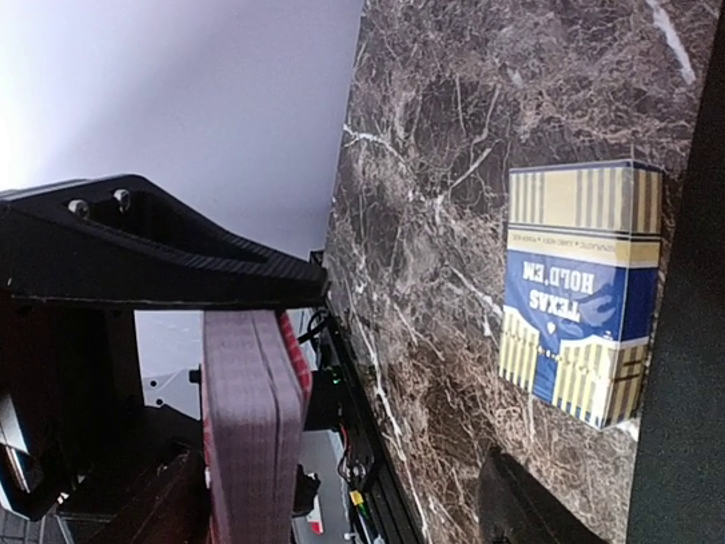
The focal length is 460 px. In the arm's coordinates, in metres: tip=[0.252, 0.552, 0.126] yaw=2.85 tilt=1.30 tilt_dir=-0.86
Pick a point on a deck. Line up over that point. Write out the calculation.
Deck: pixel (255, 435)
Spot straight below the gripper: (649, 406)
Offset right in the image ≈ 0.026 m (measured parallel to the ground, though from here the point appears left of the landing spot)
Offset up in the image ≈ 0.020 m (measured parallel to the ground, though from here the point appears below the landing spot)
Image right, in the arm's axes = (cos(yaw), sin(yaw)) = (cos(2.85), sin(2.85)) = (-0.958, 0.287)
Image up, in the arm's axes = (-sin(yaw), cos(yaw)) = (-0.287, -0.958)
Move = offset right · image right + offset up · image up = 0.026 · (-0.958, 0.287) + 0.020 · (-0.287, -0.958) = (-0.031, -0.012) m
New position = tip + move = (0.252, 0.552) + (-0.031, -0.012) = (0.221, 0.540) m
Length of the move = √((-0.031)² + (-0.012)²) = 0.033 m
Already lined up (within 0.02 m)? 0.033 ≥ 0.02, so no
